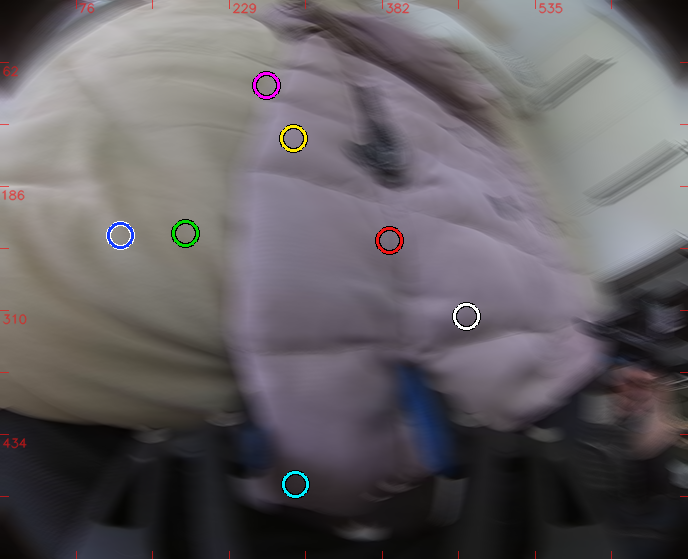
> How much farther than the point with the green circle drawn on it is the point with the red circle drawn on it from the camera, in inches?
1.4
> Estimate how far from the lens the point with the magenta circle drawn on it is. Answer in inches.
6.3
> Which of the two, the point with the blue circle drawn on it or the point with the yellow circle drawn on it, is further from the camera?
point with the yellow circle drawn on it
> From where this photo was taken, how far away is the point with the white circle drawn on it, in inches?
5.4
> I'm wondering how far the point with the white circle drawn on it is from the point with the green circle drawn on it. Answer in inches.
5.7
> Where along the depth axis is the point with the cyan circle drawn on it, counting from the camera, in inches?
3.3
